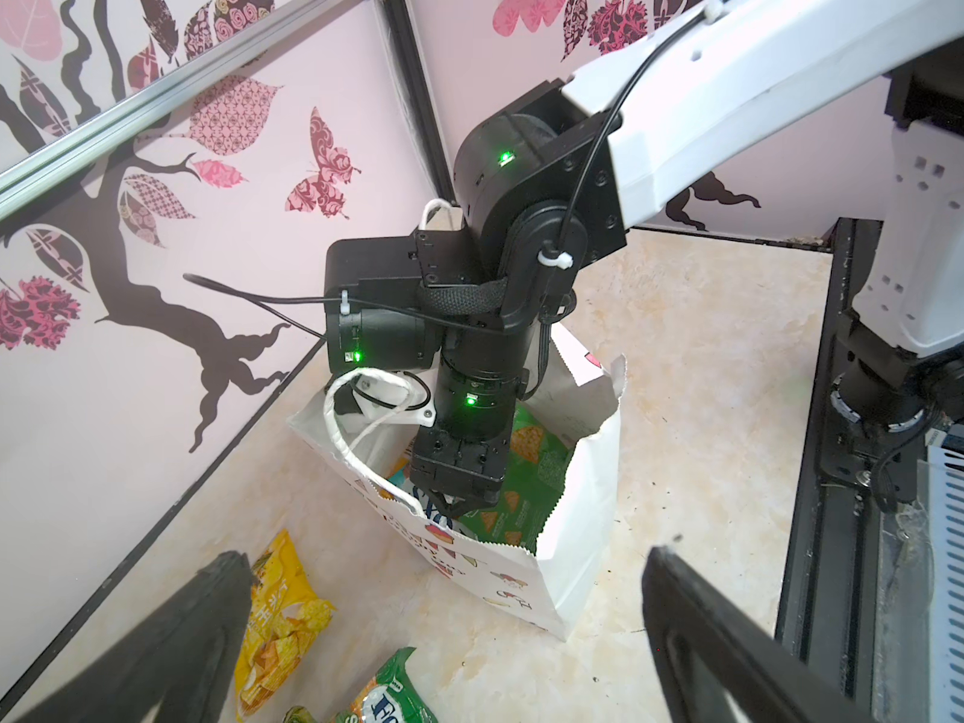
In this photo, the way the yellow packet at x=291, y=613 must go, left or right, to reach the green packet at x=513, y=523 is right.
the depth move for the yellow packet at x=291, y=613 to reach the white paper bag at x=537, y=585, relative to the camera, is closer
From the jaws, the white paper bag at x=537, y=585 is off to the right as seen in the photo.
